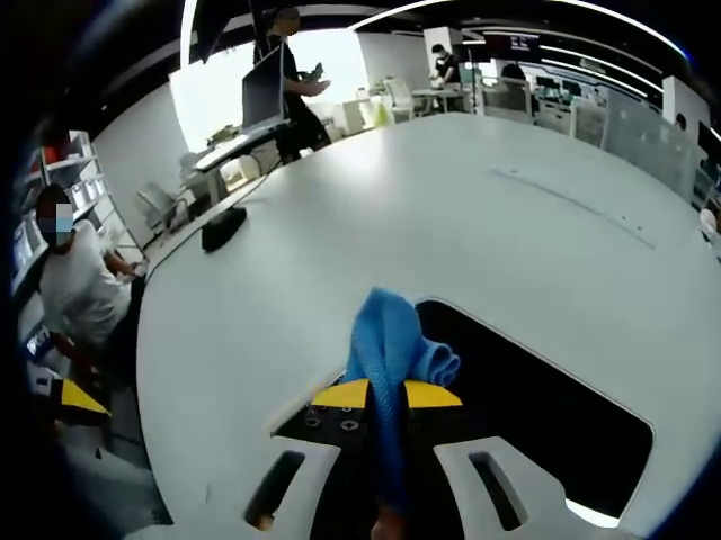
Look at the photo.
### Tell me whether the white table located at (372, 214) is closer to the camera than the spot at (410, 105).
Yes.

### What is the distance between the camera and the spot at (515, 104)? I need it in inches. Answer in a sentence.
Looking through the camera, the spot at (515, 104) is about 48.4 in away.

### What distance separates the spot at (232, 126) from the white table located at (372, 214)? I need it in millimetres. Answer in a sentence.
The actual distance between the spot at (232, 126) and the white table located at (372, 214) is close to 2738 mm.

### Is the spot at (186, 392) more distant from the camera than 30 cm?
No.

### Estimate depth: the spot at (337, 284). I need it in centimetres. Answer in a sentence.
Relative to the camera, the spot at (337, 284) sits at a depth of 20.1 cm.

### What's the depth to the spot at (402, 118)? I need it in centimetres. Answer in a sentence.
Relative to the camera, the spot at (402, 118) sits at a depth of 288.7 cm.

